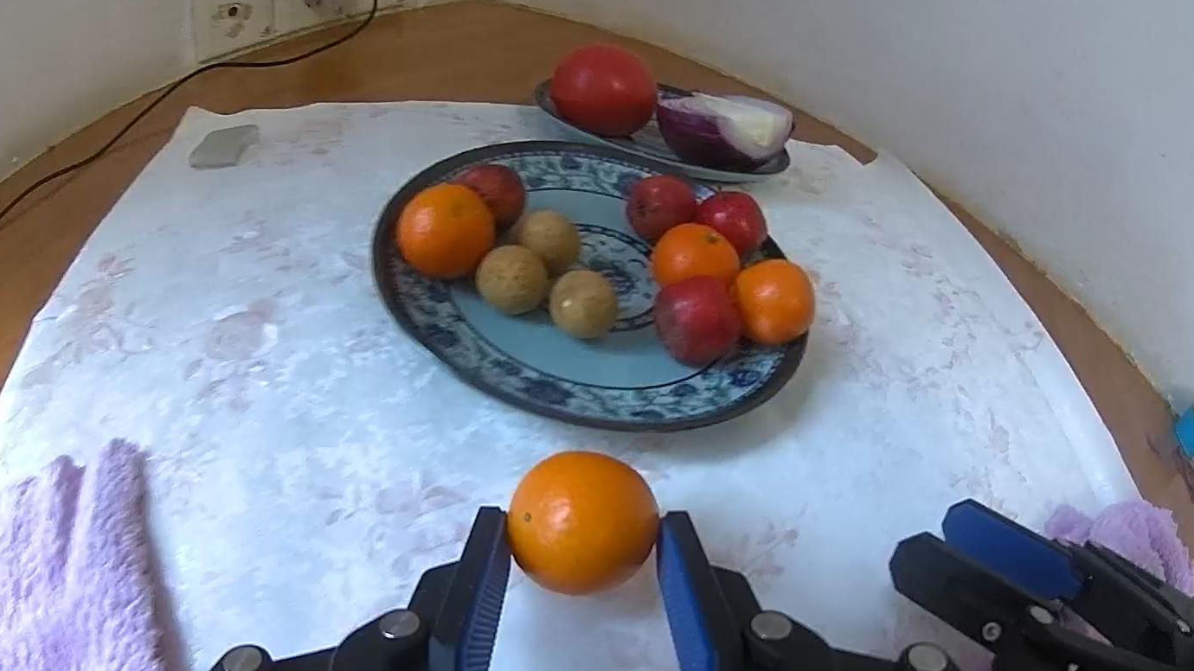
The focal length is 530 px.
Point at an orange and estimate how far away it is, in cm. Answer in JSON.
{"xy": [581, 522], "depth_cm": 10.5}
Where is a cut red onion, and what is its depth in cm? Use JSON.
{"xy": [727, 131], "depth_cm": 25.1}
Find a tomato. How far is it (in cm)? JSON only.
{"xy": [603, 88], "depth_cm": 27.2}
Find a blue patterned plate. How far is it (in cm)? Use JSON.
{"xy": [601, 395], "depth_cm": 17.1}
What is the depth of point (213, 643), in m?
0.103
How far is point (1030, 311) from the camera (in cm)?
28.0
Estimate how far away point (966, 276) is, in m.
0.300
